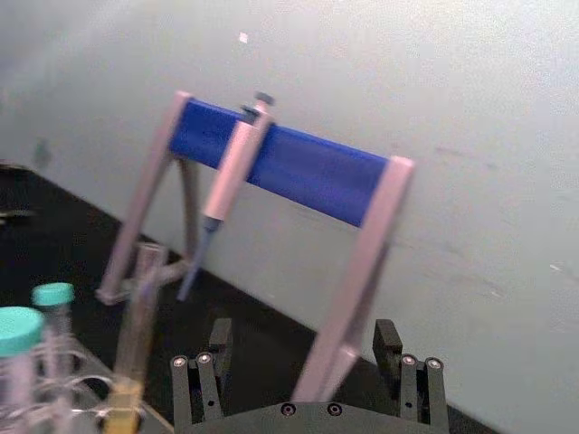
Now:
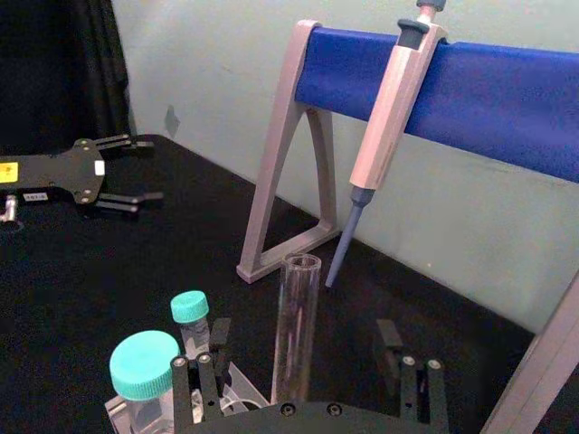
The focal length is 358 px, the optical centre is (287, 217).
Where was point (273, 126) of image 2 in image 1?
[147, 167]
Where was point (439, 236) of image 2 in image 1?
[278, 271]
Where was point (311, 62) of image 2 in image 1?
[183, 123]
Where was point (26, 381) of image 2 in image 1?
out of view
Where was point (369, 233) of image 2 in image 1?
[223, 268]
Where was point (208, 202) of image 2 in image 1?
[72, 235]
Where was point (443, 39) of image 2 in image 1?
[274, 123]
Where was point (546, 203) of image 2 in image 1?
[346, 245]
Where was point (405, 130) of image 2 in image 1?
[248, 180]
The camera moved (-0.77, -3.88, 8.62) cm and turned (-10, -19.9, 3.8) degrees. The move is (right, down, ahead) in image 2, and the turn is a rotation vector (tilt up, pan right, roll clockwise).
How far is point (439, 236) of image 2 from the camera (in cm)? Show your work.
Same point in image 1: (278, 271)
Lens distortion: small
With the camera's turn undone = (278, 271) rotated by (10, 19.9, -3.8) degrees = (408, 205)
Disparity in x = 408 - 439 = -31 px
Pixels from centre = 408 - 287 = 121 px
Depth = (focal length · move right - pixels from centre · move ahead) / disparity = (358 · (-0.77) - 121 · 8.62) / (-31) = (-275.66 - 1043.02) / (-31) = -1318.68 / (-31) = 42.5 cm
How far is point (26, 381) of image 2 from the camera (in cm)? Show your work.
Same point in image 1: out of view, so can't triangulate
Depth by eye ≈ 29.1 cm
